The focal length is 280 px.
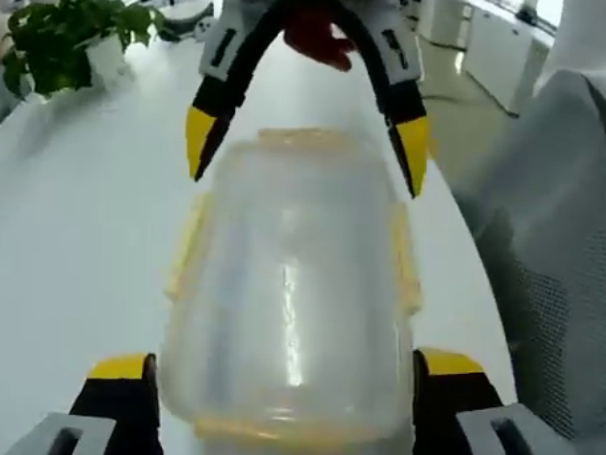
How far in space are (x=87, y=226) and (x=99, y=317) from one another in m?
0.110

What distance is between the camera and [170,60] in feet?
1.605

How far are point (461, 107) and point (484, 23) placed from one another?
3.320 feet

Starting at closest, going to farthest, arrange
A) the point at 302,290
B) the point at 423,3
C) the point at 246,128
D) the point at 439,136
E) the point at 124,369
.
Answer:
the point at 124,369 < the point at 302,290 < the point at 246,128 < the point at 439,136 < the point at 423,3

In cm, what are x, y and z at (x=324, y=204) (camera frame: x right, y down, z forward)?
(1.5, -1.6, 19.6)

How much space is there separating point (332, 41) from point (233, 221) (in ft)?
0.478

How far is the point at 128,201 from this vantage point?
251mm

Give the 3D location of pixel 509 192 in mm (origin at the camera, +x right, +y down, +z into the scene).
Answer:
(191, -31, 207)

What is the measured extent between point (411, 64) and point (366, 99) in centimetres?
22.9

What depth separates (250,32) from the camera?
0.135 m

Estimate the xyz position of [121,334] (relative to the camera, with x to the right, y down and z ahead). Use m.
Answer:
(-0.138, 0.083, 0.173)

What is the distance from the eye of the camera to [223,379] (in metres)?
0.127

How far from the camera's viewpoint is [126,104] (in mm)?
382

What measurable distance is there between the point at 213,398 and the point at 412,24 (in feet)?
14.287

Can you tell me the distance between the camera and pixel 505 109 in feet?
6.041

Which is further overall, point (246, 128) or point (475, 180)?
point (246, 128)

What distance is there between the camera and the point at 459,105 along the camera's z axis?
1.789 m

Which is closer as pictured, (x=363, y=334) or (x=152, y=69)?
(x=363, y=334)

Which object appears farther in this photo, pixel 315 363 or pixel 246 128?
pixel 246 128

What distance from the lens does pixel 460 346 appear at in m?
0.167

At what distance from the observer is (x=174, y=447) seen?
0.129 m

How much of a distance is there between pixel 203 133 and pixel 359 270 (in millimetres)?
126

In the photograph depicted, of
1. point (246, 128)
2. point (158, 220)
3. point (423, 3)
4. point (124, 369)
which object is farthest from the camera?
point (423, 3)
